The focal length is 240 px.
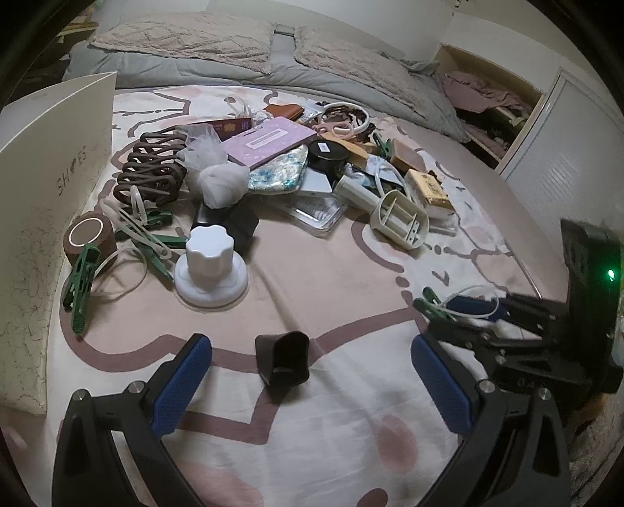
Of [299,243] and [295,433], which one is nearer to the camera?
[295,433]

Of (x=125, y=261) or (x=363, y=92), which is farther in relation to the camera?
(x=363, y=92)

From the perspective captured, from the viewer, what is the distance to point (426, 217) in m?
0.243

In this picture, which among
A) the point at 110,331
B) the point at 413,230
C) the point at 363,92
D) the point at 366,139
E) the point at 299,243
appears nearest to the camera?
the point at 110,331

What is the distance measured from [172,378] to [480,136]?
5.333ft

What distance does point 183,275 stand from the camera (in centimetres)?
13.8

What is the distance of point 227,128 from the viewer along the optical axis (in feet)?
0.786

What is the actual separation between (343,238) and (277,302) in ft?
0.325

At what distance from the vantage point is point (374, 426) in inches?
4.64

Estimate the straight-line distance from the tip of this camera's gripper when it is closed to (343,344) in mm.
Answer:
32

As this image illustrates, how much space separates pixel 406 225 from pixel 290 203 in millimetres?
127

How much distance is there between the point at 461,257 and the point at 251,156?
0.283 meters

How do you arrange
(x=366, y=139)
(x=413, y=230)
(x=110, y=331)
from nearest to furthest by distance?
(x=110, y=331) < (x=413, y=230) < (x=366, y=139)

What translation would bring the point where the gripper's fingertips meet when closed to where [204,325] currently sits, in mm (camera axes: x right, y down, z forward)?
(-64, 0, 3)

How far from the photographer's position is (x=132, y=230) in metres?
0.139

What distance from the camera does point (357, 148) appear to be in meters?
0.270

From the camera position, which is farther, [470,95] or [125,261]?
[470,95]

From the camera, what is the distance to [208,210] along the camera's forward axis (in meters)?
0.162

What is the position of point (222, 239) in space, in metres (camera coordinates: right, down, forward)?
(-0.052, -0.017, 0.135)

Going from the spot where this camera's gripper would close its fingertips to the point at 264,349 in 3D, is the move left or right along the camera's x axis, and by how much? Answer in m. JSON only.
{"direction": "left", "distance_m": 0.023}

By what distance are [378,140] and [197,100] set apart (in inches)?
14.22

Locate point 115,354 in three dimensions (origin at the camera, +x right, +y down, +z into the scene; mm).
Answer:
(-112, 50, 98)

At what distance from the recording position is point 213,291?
0.139 m

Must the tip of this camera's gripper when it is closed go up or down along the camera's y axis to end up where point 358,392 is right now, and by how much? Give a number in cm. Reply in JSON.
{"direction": "down", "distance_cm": 4.0}

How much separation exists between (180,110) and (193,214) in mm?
305

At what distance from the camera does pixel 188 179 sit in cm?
16.8

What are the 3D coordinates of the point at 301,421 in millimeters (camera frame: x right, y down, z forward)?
(-4, 83, 112)
